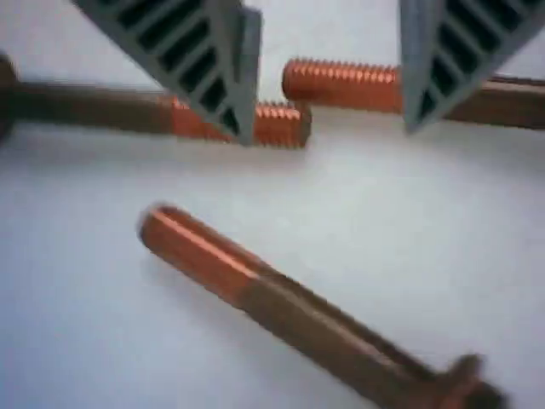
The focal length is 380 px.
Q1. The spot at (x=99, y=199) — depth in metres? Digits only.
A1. 0.184

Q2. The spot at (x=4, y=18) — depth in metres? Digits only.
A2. 0.150

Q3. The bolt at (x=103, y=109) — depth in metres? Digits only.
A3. 0.144

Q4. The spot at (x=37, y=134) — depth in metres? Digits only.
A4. 0.170

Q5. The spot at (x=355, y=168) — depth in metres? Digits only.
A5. 0.175

